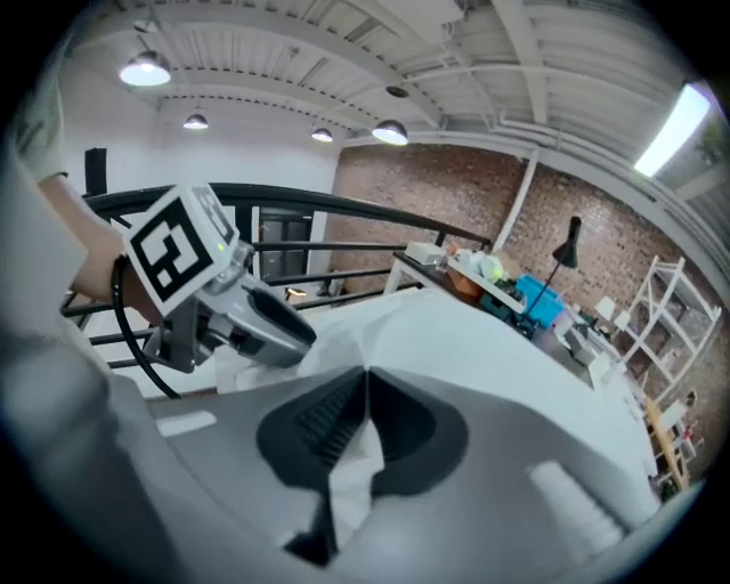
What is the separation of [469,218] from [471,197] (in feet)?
1.155

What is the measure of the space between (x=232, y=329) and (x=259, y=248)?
633 mm

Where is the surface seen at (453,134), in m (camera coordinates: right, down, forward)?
(1.488, -2.583, 2.217)

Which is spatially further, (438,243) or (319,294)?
(319,294)

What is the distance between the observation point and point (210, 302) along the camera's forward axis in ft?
0.318

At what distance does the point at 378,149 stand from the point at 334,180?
226.8 centimetres

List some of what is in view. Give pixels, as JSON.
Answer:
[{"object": "pillowcase", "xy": [355, 457]}]

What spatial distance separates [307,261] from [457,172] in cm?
581.3

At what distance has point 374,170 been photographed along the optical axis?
13.359 feet

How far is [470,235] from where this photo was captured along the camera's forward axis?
68.03 inches

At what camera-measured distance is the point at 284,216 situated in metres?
5.465

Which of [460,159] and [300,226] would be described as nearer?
[460,159]

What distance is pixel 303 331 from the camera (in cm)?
20.2

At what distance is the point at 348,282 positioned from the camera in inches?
209.22

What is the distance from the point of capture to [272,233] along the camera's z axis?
5.507 m

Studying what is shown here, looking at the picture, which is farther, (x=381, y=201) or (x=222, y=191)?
(x=381, y=201)

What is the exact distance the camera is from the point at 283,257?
6.071 meters

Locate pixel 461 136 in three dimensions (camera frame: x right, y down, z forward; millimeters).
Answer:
(1595, -2495, 2154)
